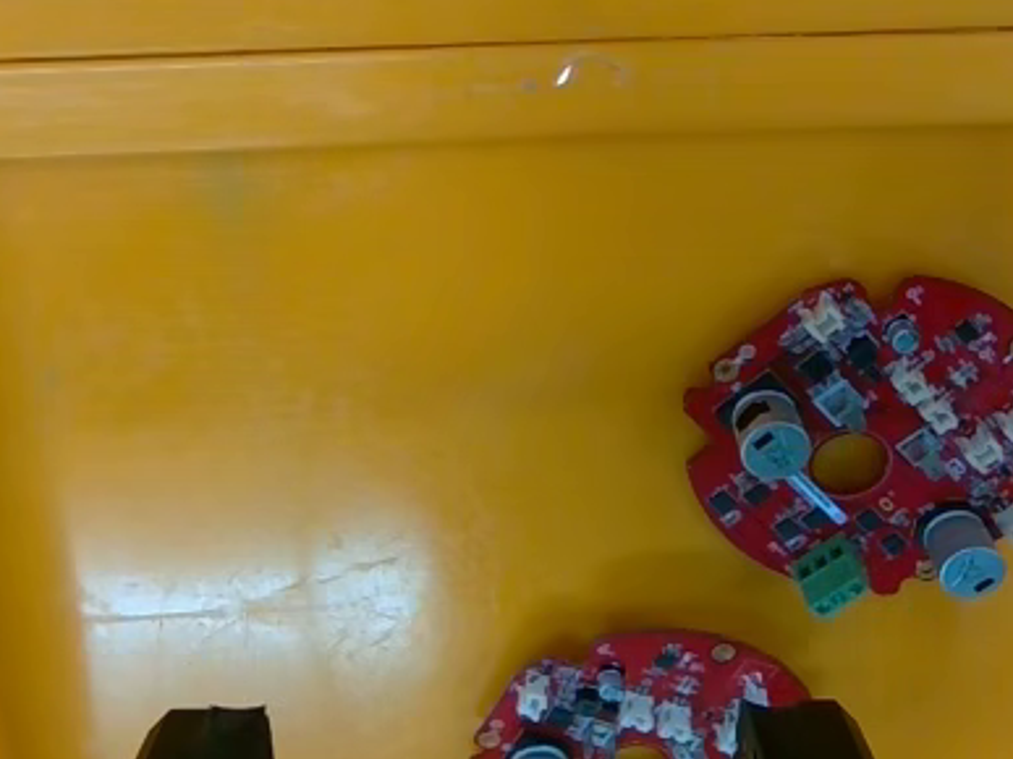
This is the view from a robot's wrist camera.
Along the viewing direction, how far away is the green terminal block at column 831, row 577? approximately 26.2 centimetres
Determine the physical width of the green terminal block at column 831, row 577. approximately 1.7 centimetres
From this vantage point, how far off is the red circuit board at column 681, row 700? approximately 26.9 centimetres
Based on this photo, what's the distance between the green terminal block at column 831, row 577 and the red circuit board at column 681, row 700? approximately 5.1 centimetres
